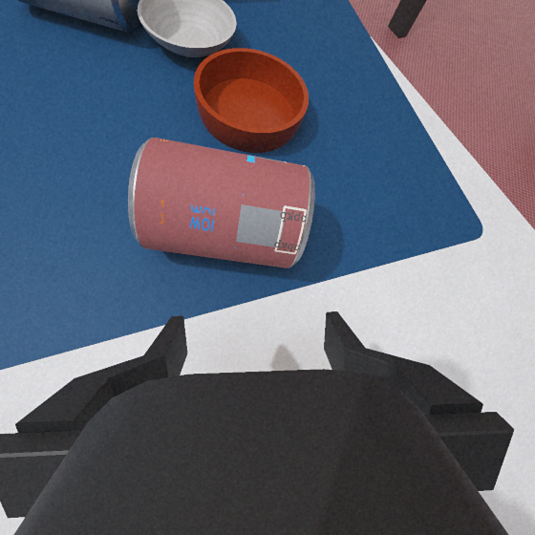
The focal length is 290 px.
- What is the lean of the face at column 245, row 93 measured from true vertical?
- 90 deg
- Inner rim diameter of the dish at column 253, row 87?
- 9.7 cm
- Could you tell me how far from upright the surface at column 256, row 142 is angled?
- 6 deg
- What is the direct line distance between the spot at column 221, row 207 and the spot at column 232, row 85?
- 19.8 cm
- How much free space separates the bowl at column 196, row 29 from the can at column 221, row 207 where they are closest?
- 13.6 cm
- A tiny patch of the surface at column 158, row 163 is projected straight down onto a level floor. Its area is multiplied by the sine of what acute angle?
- 87 deg
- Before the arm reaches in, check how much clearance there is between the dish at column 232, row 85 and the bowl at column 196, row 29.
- 1.0 cm
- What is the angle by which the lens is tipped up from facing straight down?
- 23 deg
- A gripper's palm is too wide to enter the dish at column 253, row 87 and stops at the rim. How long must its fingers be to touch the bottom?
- 2.5 cm
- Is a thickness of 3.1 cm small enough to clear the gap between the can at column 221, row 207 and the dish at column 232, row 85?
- yes
